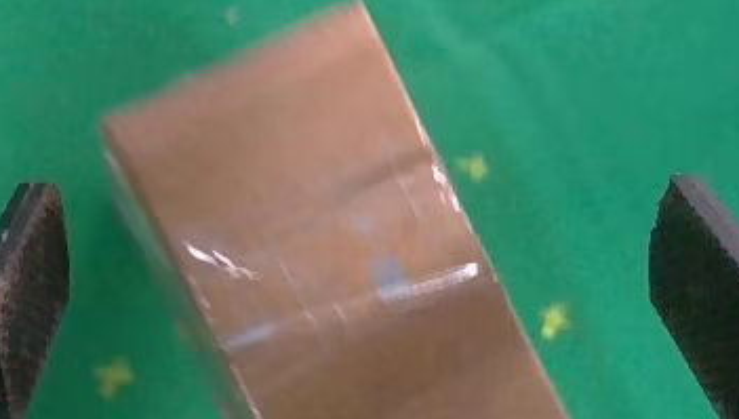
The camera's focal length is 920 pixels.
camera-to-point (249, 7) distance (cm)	38.5
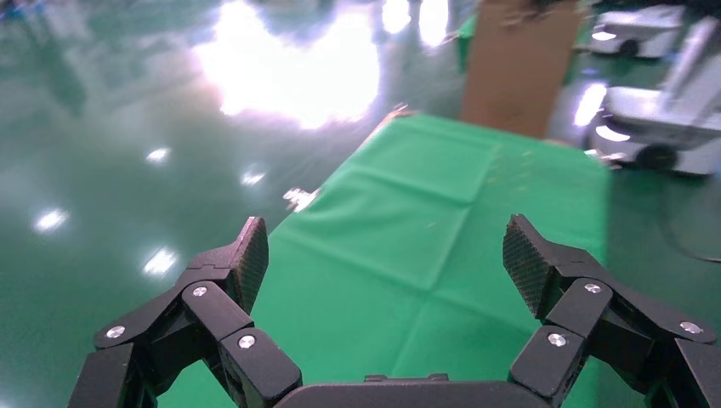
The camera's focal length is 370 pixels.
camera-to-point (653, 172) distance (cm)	187.4
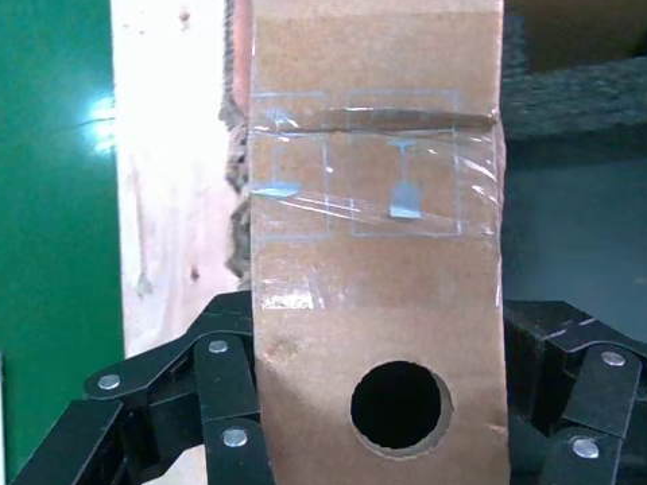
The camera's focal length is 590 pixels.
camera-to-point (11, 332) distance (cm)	49.0
